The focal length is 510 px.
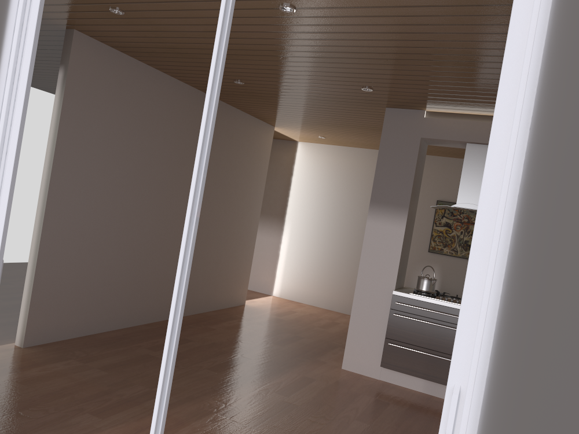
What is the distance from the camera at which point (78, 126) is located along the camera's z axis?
4.47 meters

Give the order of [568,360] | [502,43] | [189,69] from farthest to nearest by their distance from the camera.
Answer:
[189,69] → [502,43] → [568,360]

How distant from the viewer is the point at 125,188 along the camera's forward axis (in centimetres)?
509

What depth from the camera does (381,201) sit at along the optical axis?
517cm

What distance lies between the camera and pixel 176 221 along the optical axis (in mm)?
5918

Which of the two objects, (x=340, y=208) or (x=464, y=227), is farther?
(x=340, y=208)

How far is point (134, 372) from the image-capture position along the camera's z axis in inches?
165

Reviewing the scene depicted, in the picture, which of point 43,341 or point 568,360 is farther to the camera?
point 43,341

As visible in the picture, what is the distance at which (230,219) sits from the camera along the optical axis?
6.95 metres

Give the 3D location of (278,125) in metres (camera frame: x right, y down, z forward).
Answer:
(-0.17, -1.34, 7.52)

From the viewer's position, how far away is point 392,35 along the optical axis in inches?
127

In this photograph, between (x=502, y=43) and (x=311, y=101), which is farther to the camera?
(x=311, y=101)

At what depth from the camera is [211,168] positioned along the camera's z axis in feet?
20.9

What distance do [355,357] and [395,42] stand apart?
10.4 ft

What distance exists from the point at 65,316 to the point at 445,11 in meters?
3.99

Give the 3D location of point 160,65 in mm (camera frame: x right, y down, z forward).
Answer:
(-1270, -1486, 5044)

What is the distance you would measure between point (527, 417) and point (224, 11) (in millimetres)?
1732

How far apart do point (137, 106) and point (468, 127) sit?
321 cm

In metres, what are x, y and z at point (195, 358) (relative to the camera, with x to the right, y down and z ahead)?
(-0.88, 1.32, 4.80)

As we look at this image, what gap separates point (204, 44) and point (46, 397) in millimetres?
2830

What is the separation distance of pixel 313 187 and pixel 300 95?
3478 millimetres

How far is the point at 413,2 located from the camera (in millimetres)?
2703

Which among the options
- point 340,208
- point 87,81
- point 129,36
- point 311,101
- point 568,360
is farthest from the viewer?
point 340,208
